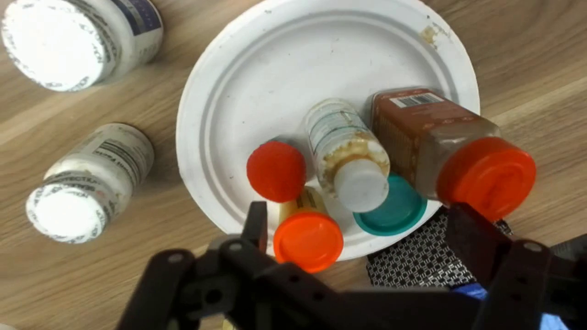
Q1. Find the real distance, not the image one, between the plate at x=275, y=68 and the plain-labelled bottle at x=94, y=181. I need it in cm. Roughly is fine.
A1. 13

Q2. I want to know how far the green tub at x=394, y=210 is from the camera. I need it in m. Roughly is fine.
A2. 0.23

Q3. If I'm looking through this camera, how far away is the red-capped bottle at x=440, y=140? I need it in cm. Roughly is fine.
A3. 17

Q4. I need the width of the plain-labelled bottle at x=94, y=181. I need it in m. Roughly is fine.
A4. 0.04

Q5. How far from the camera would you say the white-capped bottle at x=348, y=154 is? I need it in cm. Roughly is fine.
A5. 18

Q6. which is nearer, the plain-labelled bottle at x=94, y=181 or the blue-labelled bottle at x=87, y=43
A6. blue-labelled bottle

